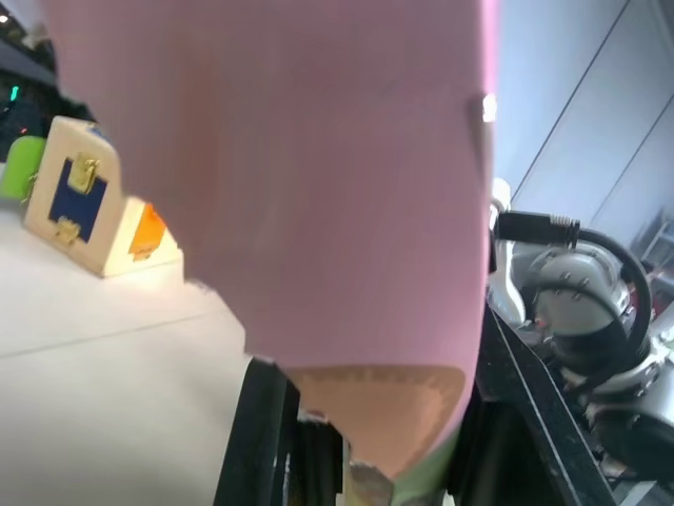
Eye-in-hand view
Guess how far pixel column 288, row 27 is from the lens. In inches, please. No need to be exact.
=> Pixel column 288, row 27 sits about 2 in away.
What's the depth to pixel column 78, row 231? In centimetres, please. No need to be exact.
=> 42 cm, roughly.
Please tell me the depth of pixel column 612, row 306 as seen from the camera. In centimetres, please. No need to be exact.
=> Maybe 26 cm.
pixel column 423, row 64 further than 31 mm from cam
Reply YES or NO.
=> YES
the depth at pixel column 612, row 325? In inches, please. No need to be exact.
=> Around 10 in.
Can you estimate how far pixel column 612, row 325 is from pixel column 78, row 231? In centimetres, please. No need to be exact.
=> It comes to 47 cm.
